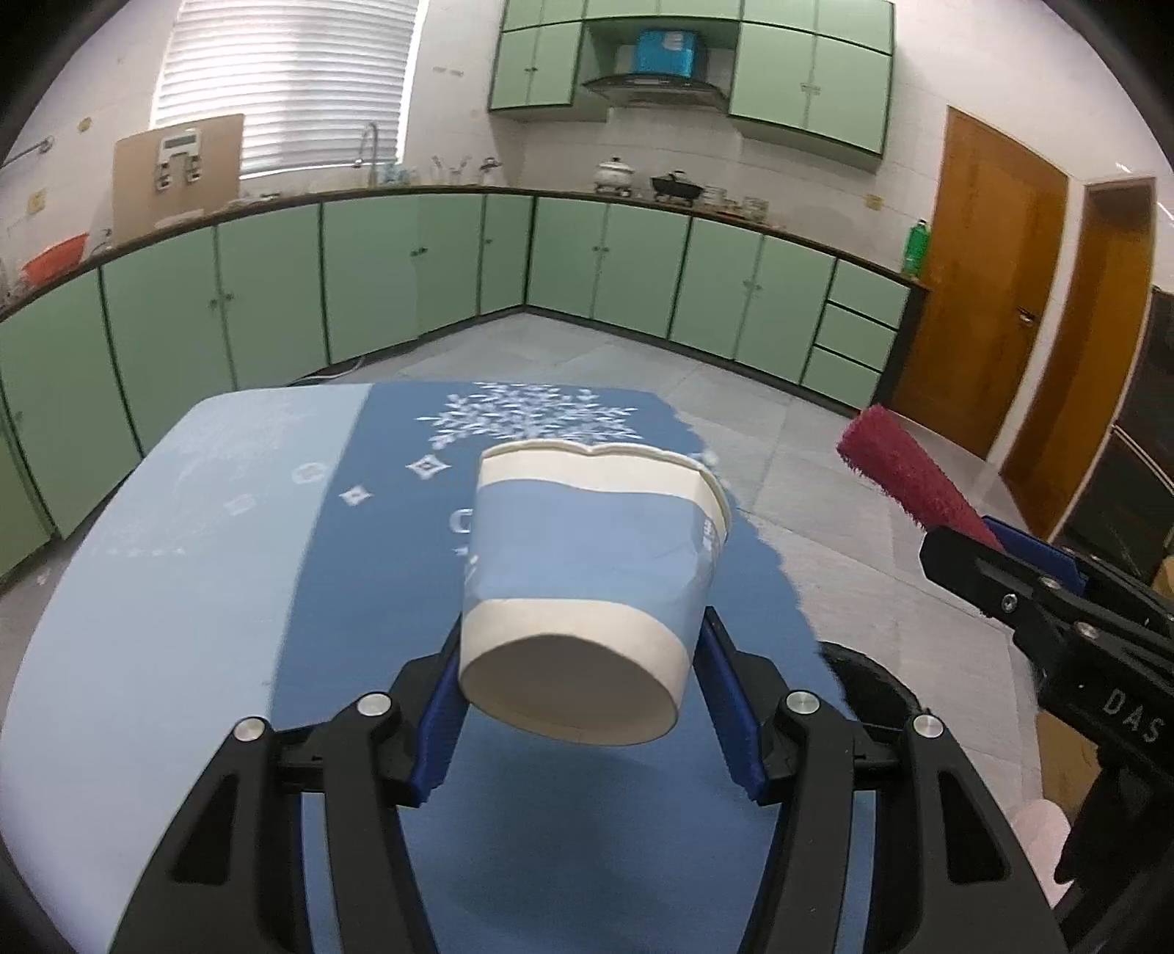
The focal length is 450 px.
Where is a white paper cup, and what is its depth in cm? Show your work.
Location: (593, 548)
Edges: (467, 572), (704, 607)
Size in the image = √((704 − 467)² + (607 − 572)²) = 240 px
Physical size ≈ 5.5 cm
Depth = focal length × physical size ÷ size in the image = 450 × 5.5 ÷ 240 = 10.3 cm
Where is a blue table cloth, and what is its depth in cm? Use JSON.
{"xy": [279, 555], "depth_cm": 25.0}
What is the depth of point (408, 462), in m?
0.349
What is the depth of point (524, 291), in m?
2.492
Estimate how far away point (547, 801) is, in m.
0.166
